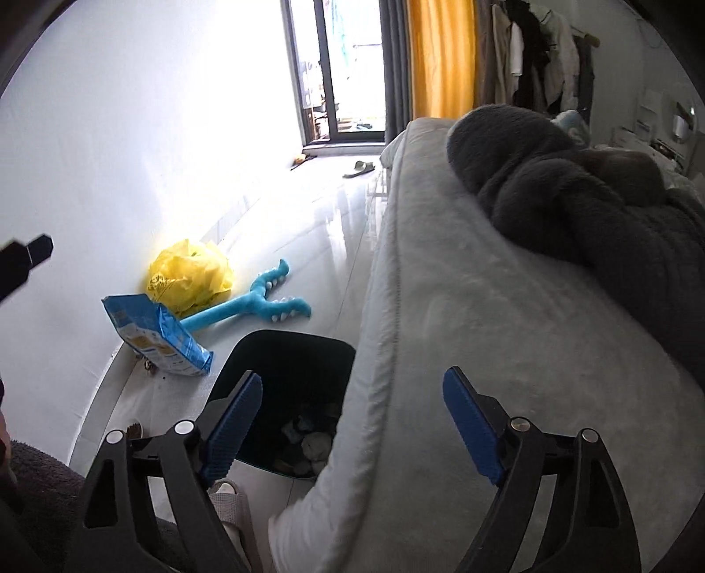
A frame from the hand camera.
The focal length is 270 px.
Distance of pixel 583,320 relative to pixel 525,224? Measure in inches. About 5.3in, straight-line.
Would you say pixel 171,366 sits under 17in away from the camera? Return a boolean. False
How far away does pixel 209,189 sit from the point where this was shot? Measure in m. Pixel 209,189 sits about 1.078m away.
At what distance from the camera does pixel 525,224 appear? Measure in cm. The depth is 27.4cm.
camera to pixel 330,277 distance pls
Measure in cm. That's 95.0cm.
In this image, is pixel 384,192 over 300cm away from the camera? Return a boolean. False
